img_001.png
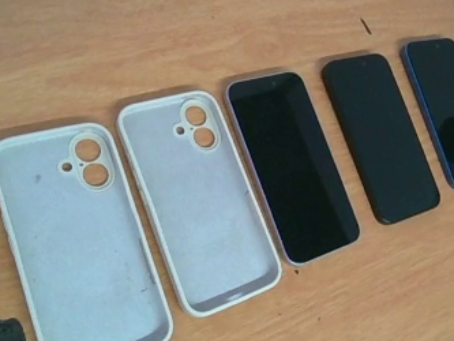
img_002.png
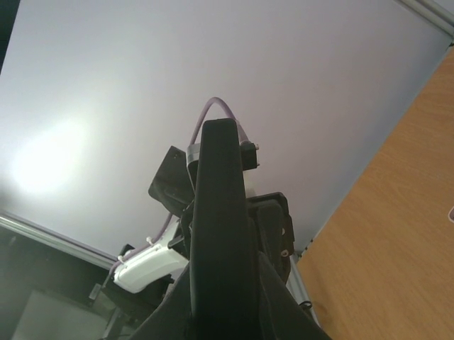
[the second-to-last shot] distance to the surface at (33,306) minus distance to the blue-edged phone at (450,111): -0.169m.
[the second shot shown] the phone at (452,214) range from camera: 0.452m.
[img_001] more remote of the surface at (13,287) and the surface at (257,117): The surface at (257,117).
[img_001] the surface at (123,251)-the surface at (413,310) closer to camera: The surface at (123,251).
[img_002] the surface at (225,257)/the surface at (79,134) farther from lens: The surface at (79,134).
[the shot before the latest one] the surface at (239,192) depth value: 0.386m.
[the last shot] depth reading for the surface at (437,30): 0.676m.
